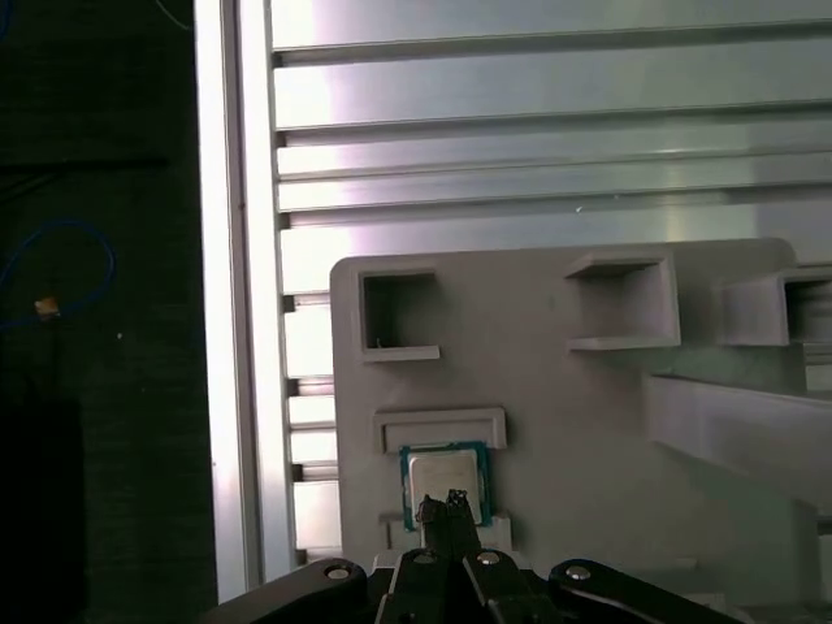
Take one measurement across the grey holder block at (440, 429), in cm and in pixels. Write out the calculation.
Real size ≈ 5.7 cm
Opposite edges: (373, 433), (504, 427)
Apparent size = √((504 - 373)² + (433 - 427)²) = 131 px
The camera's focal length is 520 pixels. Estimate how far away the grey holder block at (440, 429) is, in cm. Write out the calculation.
Distance from the camera = focal length · real size / apparent size = 520 · 5.7 / 131 = 22.6 cm
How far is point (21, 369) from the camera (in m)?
1.095
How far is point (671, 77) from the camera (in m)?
0.248
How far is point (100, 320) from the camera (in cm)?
110.5
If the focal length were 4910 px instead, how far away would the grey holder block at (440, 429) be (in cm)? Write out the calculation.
Distance from the camera = focal length · real size / apparent size = 4910 · 5.7 / 131 = 213.6 cm
